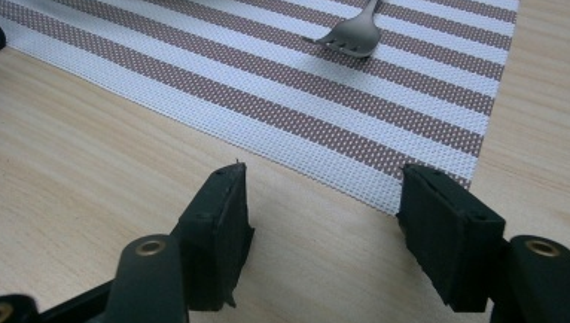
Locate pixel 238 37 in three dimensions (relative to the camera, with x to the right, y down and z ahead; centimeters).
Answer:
(-2.3, -6.1, 16.2)

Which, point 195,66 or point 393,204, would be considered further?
point 195,66

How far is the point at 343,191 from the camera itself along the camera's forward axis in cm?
11.5

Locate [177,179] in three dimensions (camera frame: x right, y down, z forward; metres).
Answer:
(-0.040, 0.007, 0.122)

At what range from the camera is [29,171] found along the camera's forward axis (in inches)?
4.96

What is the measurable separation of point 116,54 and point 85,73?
0.017m

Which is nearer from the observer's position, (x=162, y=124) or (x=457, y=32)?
(x=162, y=124)

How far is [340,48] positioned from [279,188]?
7.7 centimetres

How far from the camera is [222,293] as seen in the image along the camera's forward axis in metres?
0.069

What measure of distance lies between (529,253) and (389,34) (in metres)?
0.129

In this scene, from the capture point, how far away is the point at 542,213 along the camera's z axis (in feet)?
0.356

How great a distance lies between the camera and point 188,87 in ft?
0.478

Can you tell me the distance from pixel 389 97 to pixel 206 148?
79mm

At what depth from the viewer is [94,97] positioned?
145mm

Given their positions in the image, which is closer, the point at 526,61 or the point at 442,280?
the point at 442,280

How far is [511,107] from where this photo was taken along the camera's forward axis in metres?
0.133

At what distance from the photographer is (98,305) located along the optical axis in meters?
0.062
